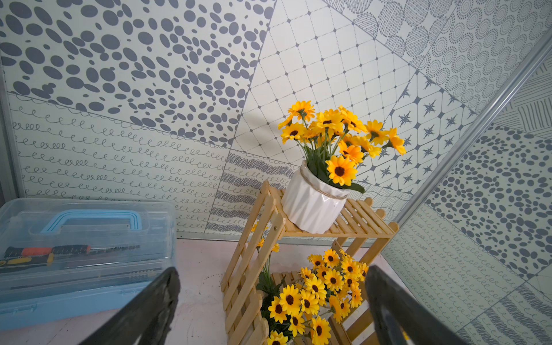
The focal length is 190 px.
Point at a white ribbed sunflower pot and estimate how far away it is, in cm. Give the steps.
Location: (313, 201)
Edge pixels: (288, 185), (336, 216)
Size in the image = sqrt((336 - 288)^2 + (216 - 185)^2) = 57 px
Physical size ≈ 8.5 cm
Distance from the camera = focal length * physical size / size in the image = 190 * 8.5 / 57 = 28.3 cm
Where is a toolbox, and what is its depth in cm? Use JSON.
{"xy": [85, 252], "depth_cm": 32.8}
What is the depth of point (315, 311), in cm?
29.7
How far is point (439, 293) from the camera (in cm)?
70.5
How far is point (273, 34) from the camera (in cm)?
38.6
